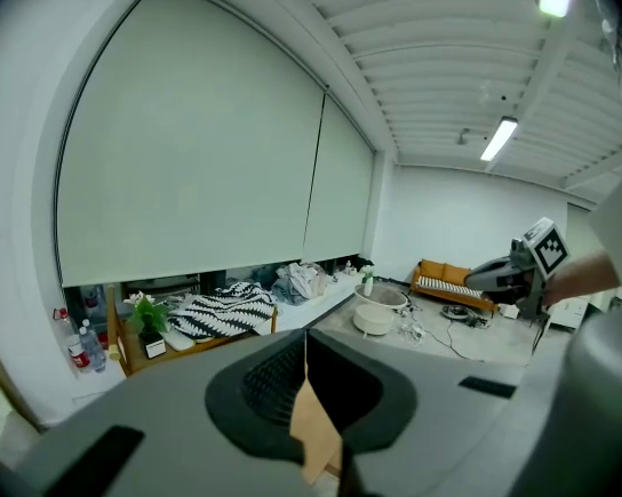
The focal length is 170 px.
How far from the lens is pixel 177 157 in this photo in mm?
678

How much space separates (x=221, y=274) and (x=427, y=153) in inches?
166.49

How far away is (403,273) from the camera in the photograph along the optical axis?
367.3 centimetres

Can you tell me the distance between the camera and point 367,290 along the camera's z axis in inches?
68.80

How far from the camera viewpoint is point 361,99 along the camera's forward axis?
1.623 m

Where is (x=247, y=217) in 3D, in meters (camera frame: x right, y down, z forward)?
(-0.426, -0.208, 1.114)

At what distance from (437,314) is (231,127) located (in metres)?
3.430

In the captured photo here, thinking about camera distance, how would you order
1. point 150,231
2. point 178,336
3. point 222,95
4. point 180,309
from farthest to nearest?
point 222,95
point 150,231
point 180,309
point 178,336

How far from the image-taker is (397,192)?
3.604 metres

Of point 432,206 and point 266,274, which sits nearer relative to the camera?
point 266,274

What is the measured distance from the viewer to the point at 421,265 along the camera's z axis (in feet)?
10.803

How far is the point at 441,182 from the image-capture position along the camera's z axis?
3.119m

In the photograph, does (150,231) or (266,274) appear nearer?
(150,231)

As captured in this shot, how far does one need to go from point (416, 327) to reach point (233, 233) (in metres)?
2.329

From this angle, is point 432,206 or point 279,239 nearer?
point 279,239

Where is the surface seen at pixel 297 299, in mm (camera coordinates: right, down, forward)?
(-114, 452, 1480)

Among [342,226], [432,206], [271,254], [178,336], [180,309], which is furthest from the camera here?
[432,206]

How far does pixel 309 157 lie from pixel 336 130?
0.654m

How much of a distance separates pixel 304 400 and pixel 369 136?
315.2cm

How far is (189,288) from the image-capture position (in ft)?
4.345

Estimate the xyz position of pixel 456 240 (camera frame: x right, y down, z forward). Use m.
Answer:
(3.077, -0.164, 3.057)

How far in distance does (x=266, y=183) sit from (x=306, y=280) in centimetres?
91.0

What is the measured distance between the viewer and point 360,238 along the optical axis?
2971 mm
